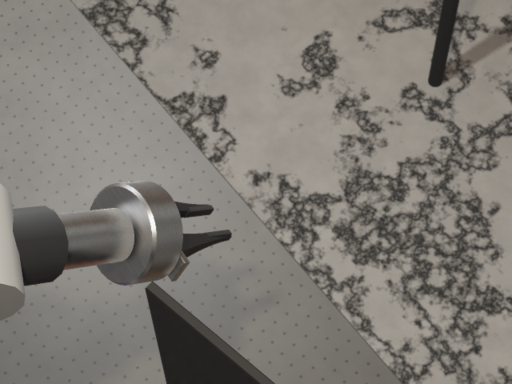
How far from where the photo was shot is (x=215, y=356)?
3.110 feet

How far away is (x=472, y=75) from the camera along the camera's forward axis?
8.280 feet

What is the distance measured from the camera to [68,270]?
1.466m

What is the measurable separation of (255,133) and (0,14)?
35.71 inches

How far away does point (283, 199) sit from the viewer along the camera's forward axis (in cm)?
240.5

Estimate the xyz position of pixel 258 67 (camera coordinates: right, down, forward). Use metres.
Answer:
(0.004, -0.242, 2.539)

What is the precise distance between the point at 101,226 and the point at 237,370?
152 millimetres

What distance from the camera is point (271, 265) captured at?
4.810 ft

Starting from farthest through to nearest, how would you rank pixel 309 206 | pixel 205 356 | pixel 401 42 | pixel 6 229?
pixel 401 42 → pixel 309 206 → pixel 205 356 → pixel 6 229

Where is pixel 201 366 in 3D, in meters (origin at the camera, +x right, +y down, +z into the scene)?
(-0.042, 0.134, 1.003)

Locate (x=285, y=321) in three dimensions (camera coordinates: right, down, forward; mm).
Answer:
(32, 142, 1435)

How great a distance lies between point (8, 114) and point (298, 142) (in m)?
0.974

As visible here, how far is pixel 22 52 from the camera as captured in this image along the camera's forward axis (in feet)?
5.258

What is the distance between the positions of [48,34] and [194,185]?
28.3 centimetres

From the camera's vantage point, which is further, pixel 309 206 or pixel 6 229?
pixel 309 206

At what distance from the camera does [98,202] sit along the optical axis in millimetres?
1032

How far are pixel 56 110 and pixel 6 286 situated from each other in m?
0.710

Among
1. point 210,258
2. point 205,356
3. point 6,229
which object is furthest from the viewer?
point 210,258

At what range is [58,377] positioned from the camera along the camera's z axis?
1.408m

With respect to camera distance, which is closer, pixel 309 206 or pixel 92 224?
pixel 92 224

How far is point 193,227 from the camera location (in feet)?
4.885

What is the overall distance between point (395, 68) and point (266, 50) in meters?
0.254
